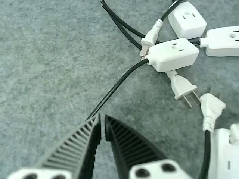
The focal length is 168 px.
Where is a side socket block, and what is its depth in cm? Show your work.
Pixel: (224, 40)
Edges: (219, 27), (219, 56)
Size in the image = 56 - 27 = 29 px
True size ≈ 3.3 cm
Depth = focal length · true size / size in the image = 168 · 3.3 / 29 = 19.1 cm
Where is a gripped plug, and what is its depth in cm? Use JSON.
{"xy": [211, 106], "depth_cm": 16.7}
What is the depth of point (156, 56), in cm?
17.7
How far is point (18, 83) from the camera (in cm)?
20.4
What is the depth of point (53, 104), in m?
0.19
